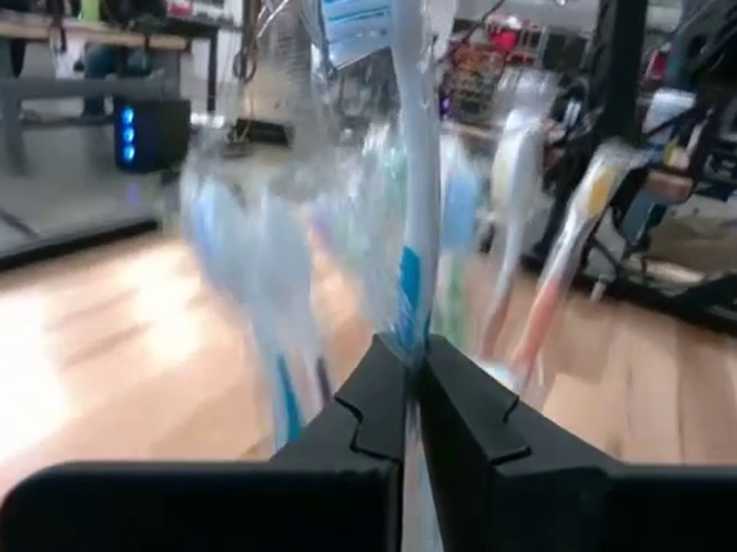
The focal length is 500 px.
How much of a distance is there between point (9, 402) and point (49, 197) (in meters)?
2.89

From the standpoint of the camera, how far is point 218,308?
0.42 m

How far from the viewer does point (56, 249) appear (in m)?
0.45

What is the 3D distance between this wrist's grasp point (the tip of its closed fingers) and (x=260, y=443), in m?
0.21

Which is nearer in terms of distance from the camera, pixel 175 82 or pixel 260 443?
pixel 260 443

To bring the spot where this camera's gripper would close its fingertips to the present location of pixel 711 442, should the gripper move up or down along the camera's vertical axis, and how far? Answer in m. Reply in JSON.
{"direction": "down", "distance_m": 0.100}

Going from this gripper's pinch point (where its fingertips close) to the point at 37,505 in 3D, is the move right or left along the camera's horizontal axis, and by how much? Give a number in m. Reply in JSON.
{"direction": "left", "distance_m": 0.032}

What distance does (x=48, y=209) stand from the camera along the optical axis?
2.54 metres

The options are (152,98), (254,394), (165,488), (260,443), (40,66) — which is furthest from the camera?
(152,98)

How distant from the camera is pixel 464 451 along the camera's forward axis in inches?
2.63

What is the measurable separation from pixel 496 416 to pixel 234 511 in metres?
0.04

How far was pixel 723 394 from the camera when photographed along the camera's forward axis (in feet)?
1.37

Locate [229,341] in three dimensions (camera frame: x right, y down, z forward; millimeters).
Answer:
(-107, 50, 381)

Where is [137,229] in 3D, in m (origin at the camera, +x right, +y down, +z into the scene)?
(-0.244, -0.049, 0.521)

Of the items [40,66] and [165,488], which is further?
[40,66]

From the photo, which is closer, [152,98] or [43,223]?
[43,223]

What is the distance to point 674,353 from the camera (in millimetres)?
470

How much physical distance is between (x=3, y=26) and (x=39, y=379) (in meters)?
3.25

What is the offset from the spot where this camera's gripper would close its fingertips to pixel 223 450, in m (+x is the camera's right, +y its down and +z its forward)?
(-0.092, 0.080, 0.173)

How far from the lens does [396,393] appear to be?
77 mm

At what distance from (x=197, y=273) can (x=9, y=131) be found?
3177 millimetres

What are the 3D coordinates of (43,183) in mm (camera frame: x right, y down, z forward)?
(-1874, -536, 2831)

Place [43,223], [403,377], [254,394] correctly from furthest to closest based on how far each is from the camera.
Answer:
1. [43,223]
2. [254,394]
3. [403,377]

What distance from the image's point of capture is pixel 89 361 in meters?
0.33

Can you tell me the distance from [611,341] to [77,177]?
3.33 meters

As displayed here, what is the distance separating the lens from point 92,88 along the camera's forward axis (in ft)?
10.03

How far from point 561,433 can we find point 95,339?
36.8cm
